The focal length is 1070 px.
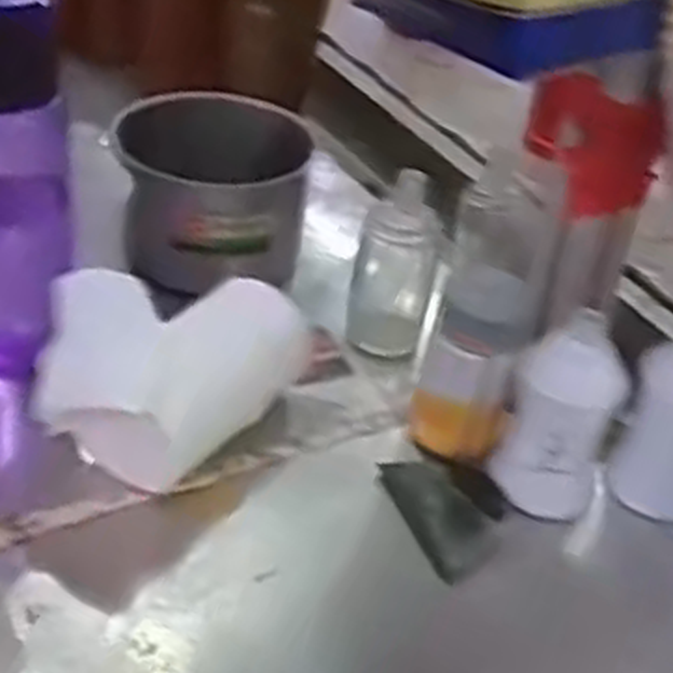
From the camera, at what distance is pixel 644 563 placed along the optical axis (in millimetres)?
608

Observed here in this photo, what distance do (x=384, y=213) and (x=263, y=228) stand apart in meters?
0.087

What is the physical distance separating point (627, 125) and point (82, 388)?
12.63 inches

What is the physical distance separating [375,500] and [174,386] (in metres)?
0.128

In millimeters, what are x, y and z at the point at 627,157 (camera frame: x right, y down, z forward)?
(158, -97, 569)

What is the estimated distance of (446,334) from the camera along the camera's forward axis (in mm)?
595

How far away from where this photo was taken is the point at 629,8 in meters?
0.450

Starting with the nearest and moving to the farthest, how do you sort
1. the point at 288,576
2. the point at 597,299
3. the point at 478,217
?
the point at 288,576, the point at 597,299, the point at 478,217

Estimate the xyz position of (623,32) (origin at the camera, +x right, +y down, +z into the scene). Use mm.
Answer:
(127, -134, 458)

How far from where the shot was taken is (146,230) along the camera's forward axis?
70.0 centimetres

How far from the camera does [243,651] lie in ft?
1.731

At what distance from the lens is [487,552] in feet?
1.894

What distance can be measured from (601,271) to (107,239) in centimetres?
31.0

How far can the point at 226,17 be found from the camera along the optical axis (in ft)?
2.944

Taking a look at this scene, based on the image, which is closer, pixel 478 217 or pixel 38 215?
pixel 38 215

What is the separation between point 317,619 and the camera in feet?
1.786

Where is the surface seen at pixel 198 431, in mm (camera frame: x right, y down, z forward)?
(-74, 51, 582)

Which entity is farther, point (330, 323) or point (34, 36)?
point (330, 323)

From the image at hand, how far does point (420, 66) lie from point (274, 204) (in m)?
0.311

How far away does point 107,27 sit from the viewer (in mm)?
976

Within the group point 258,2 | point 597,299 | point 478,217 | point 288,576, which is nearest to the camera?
point 288,576

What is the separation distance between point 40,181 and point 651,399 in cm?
36.0

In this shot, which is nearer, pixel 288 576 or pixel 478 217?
pixel 288 576
